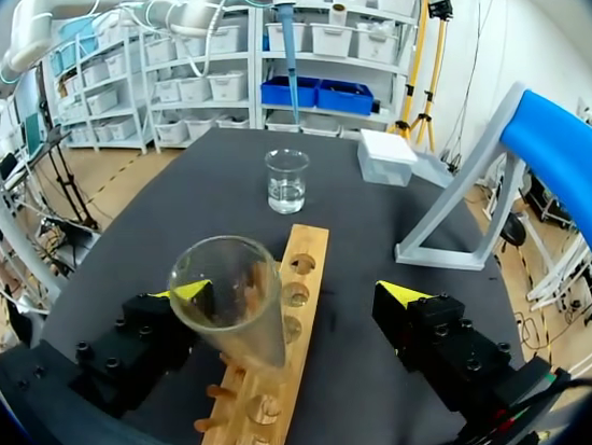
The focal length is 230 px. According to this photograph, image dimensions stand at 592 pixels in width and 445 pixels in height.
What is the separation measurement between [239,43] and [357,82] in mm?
1139

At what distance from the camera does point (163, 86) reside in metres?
1.616

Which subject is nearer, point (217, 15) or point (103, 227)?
point (217, 15)

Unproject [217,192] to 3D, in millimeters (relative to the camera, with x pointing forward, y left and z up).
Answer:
(392, 141, 53)

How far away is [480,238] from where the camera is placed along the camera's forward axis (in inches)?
12.89

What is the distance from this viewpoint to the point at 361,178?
447mm

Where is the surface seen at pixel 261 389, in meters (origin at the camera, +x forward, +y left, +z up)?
(0.114, 0.022, -0.106)

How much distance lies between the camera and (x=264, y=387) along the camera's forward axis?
115 mm

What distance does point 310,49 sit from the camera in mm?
1384

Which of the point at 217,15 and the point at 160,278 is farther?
the point at 217,15

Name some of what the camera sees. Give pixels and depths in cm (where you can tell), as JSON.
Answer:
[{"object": "wooden rack", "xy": [314, 281], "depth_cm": 17.7}, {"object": "test tube", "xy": [228, 297]}]

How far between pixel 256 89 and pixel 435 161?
1.532m

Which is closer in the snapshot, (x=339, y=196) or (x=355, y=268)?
(x=355, y=268)

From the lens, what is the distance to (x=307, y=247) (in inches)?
8.01

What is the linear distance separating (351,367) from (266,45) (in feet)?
6.285

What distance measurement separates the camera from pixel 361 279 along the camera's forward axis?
10.86 inches

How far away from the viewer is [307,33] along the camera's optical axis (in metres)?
1.299

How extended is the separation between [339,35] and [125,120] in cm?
260.9
